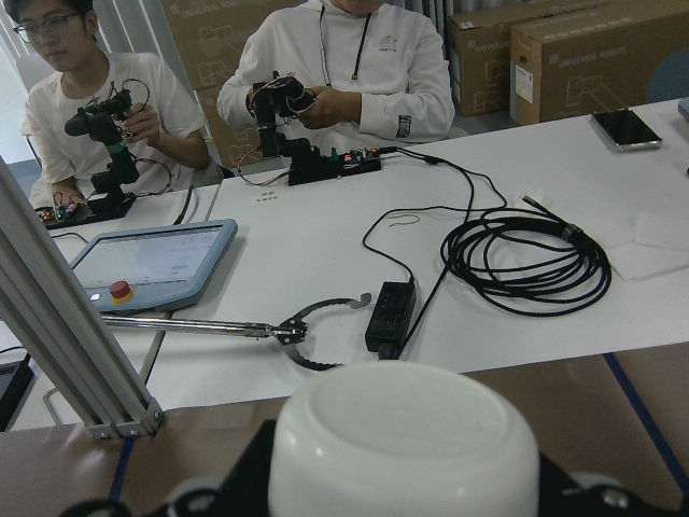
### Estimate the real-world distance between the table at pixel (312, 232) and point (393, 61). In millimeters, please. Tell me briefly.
Measured point to point, the table at pixel (312, 232) and point (393, 61) are 619 millimeters apart.

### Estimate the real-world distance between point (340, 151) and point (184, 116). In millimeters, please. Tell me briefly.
Measured point to point, point (340, 151) and point (184, 116) are 507 millimeters apart.

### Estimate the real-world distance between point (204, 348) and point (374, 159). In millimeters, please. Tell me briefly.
Measured point to point, point (204, 348) and point (374, 159) are 535 millimeters apart.

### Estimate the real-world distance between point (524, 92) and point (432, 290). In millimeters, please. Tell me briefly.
Measured point to point, point (524, 92) and point (432, 290) are 2180 millimeters apart.

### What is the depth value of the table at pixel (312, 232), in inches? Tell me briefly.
The depth of the table at pixel (312, 232) is 34.9 inches.

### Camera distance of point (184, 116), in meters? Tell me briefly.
Point (184, 116) appears at a camera distance of 1.407 meters.

